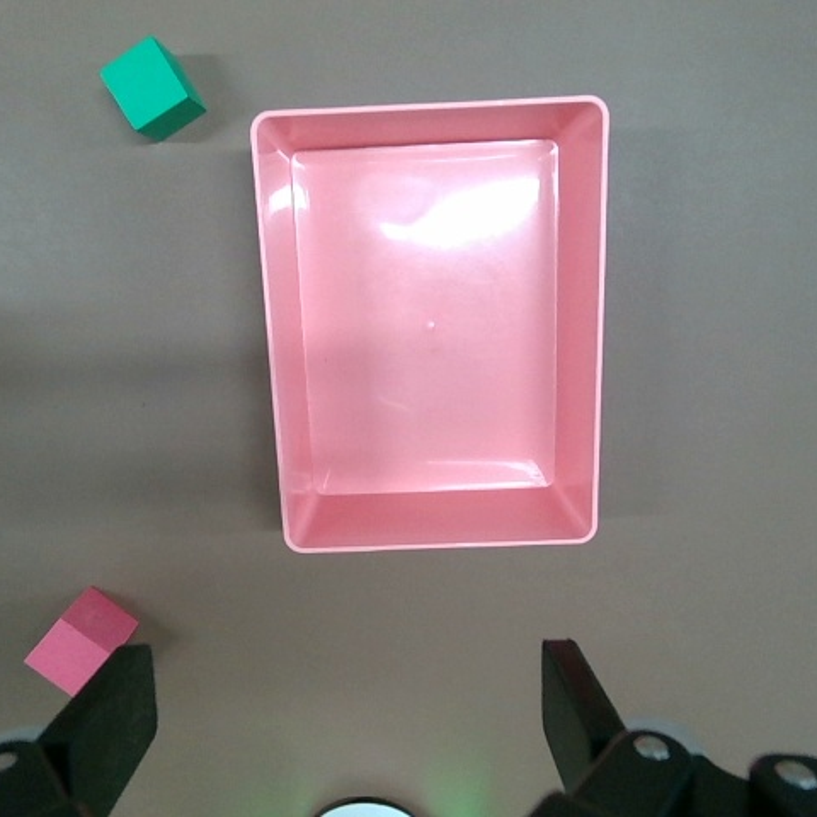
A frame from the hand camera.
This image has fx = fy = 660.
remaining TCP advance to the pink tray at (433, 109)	30.9cm
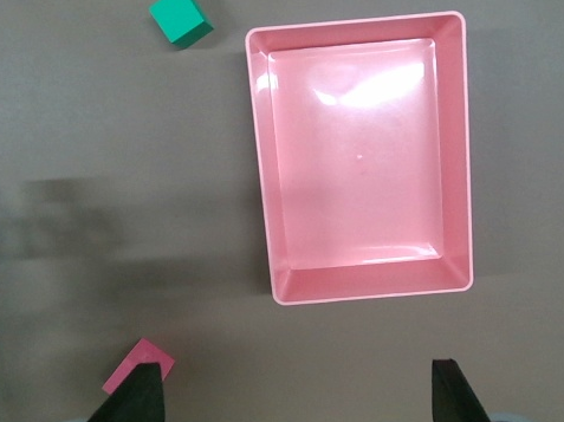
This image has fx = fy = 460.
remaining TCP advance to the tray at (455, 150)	40.1cm
